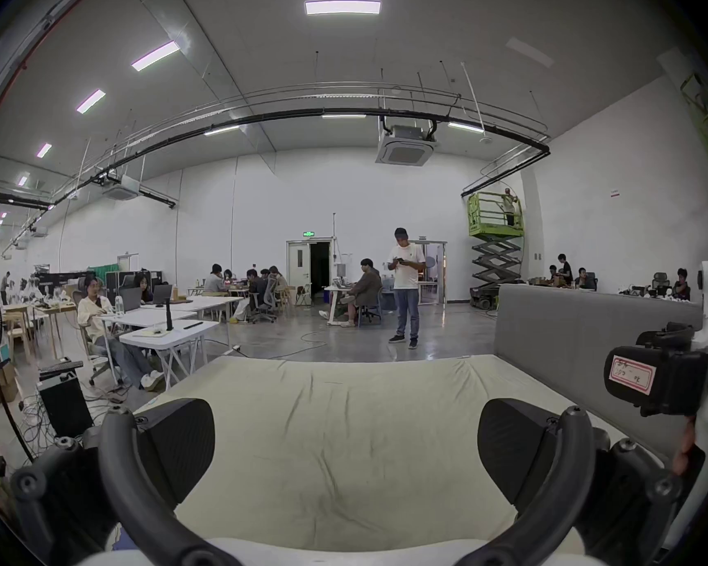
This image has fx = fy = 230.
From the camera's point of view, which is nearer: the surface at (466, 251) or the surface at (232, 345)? The surface at (232, 345).
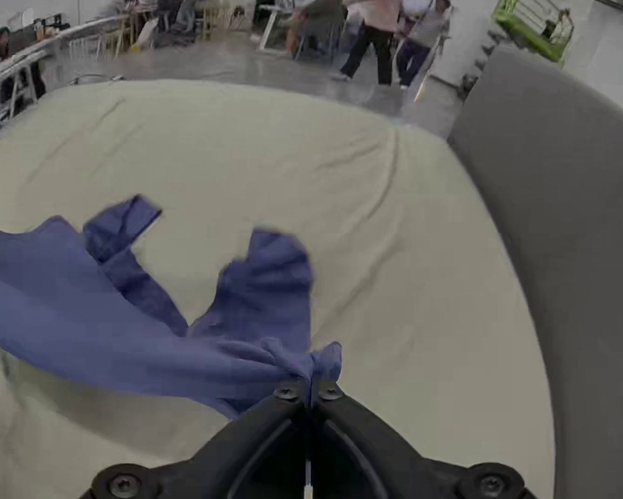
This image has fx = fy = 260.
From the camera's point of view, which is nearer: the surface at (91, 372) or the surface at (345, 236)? The surface at (91, 372).
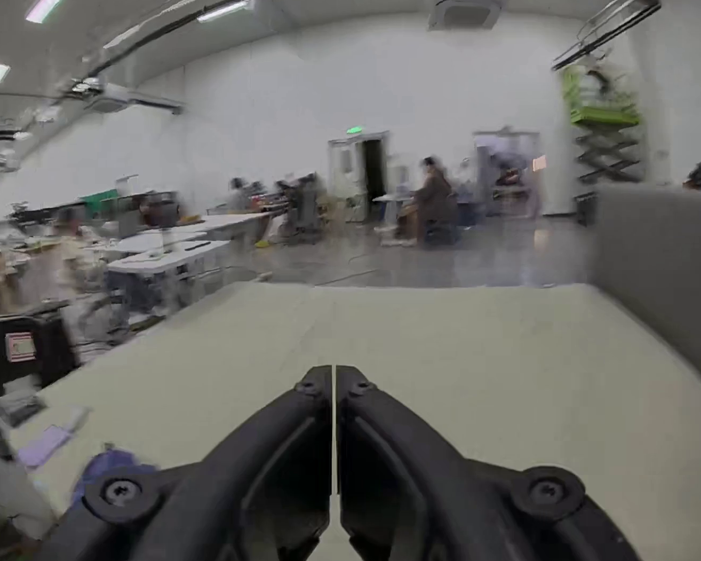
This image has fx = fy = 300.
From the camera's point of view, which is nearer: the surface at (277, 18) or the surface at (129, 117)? The surface at (277, 18).
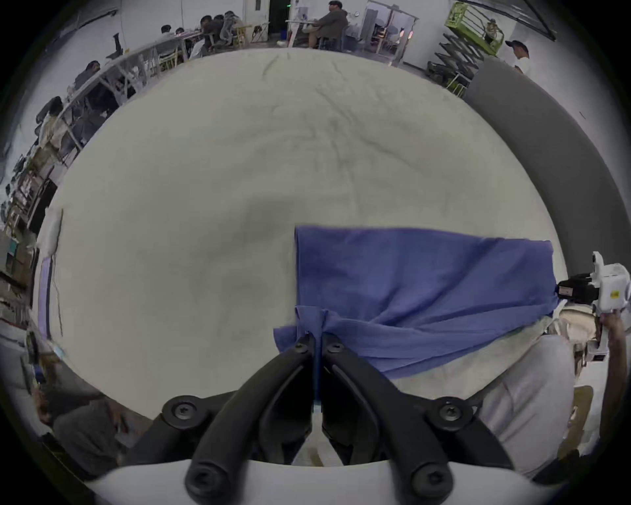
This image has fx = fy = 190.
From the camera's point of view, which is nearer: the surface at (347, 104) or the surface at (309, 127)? The surface at (309, 127).
